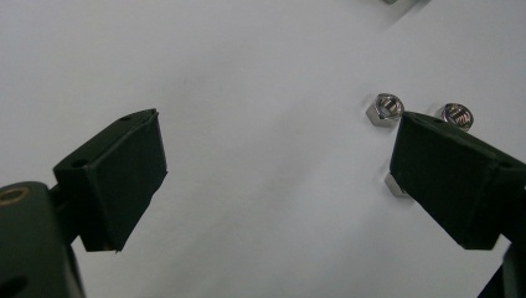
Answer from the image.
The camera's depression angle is 69°.
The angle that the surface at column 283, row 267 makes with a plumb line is 90°.
